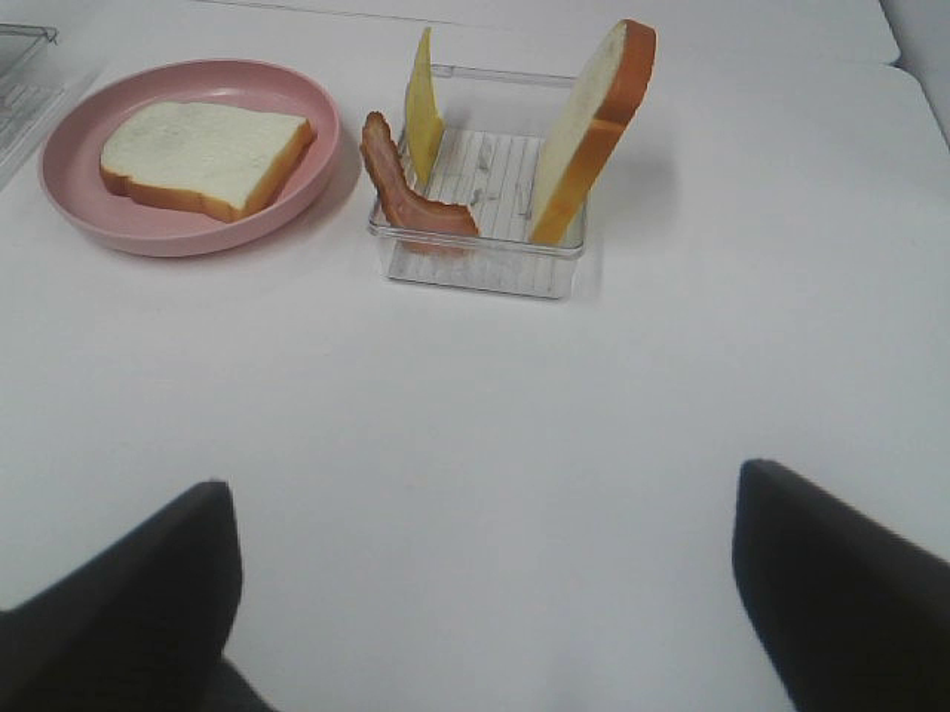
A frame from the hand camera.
What distance along the pointing axis separates the jaws from the bacon?
A) 36.2 cm
B) 75.7 cm
A) 36.2 cm

Sideways move to line up with the bacon, please.
A) 3.3 cm to the right
B) 3.3 cm to the left
B) 3.3 cm to the left

